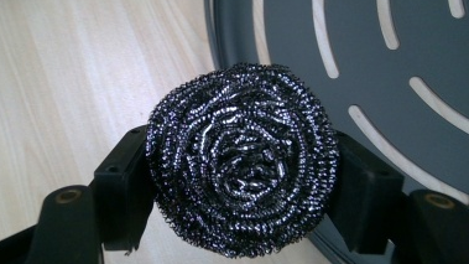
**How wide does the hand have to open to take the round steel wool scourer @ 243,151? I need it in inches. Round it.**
2 in

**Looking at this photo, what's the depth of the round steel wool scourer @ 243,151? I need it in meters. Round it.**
0.06 m

